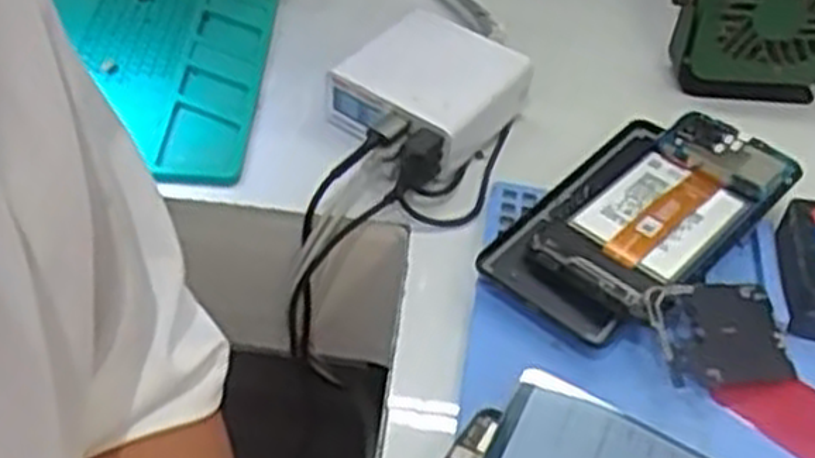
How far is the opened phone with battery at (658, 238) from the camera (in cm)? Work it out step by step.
Edge pixels: (537, 312), (743, 135)
Physical size ~ 14.0 cm
Size in the image = sqrt((743 - 537)**2 + (312 - 135)**2) = 272 px
Focal length ~ 1030 px
Depth = focal length * physical size / size in the image = 1030 * 14.0 / 272 = 53.0 cm
